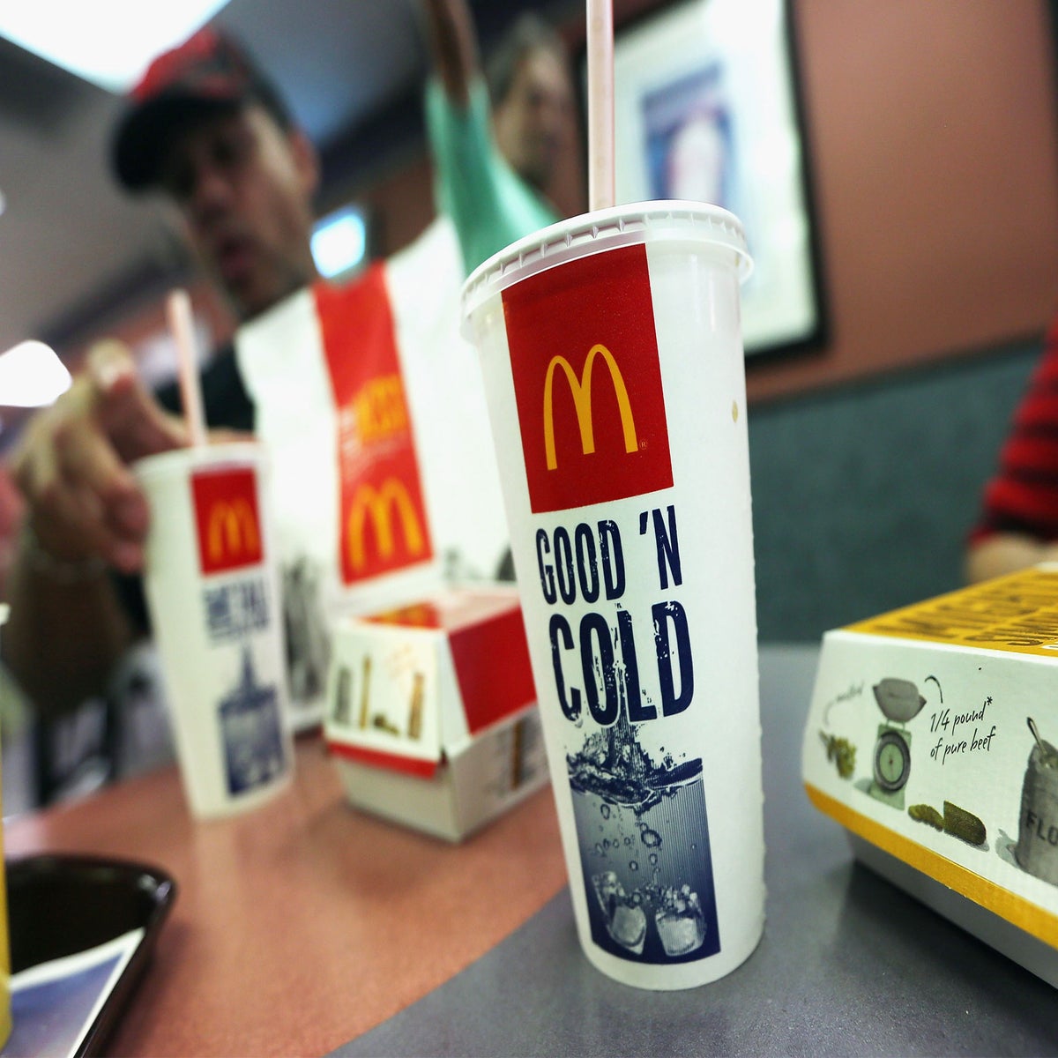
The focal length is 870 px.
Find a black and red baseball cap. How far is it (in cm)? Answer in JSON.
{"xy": [186, 100], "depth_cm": 83.4}
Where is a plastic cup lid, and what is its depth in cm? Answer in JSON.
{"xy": [608, 238], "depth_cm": 26.3}
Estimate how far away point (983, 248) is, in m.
1.060
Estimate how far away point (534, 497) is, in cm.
28.3
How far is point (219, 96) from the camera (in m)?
0.849
